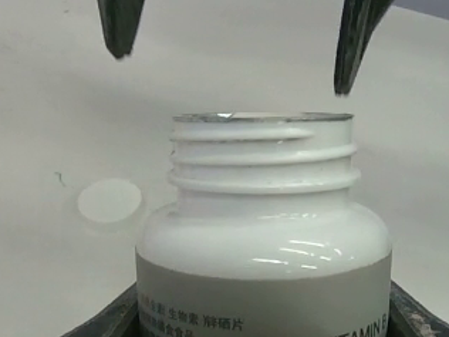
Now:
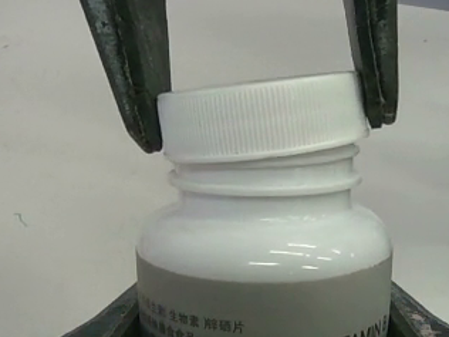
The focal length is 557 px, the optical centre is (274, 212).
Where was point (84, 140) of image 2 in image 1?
[134, 111]
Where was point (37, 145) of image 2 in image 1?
[86, 109]
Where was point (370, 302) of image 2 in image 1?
on the gripper
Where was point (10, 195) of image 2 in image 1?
[52, 154]
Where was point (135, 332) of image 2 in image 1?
on the gripper
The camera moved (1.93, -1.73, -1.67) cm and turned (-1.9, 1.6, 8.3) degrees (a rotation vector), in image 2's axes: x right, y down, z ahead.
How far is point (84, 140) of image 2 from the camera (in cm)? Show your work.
In image 1: (134, 111)
Lens distortion: small
With the camera's turn undone = (134, 111) rotated by (1.9, -1.6, -8.3) degrees = (102, 114)
Disparity in y = 114 - 140 = -26 px
Pixels from centre = 114 - 212 = -98 px
Depth = (focal length · move down - pixels from centre · move ahead) / disparity = (557 · (-1.73) - (-98) · (-1.67)) / (-26) = (-963.61 - 163.66) / (-26) = -1127.27 / (-26) = 43.4 cm
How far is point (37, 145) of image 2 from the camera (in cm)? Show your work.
In image 1: (86, 109)
Lens distortion: small
With the camera's turn undone = (86, 109) rotated by (1.9, -1.6, -8.3) degrees = (53, 119)
Disparity in y = 119 - 145 = -26 px
Pixels from centre = 119 - 212 = -93 px
Depth = (focal length · move down - pixels from centre · move ahead) / disparity = (557 · (-1.73) - (-93) · (-1.67)) / (-26) = (-963.61 - 155.31) / (-26) = -1118.92 / (-26) = 43.0 cm
